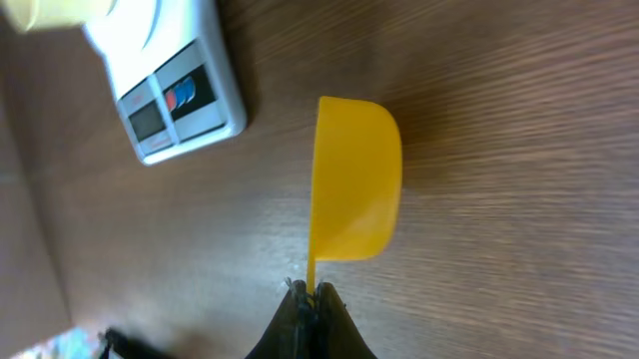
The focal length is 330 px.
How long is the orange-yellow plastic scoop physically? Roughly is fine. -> ~6 centimeters
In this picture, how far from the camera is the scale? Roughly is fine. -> ~23 centimeters
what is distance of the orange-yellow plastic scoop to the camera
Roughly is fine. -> ~11 centimeters
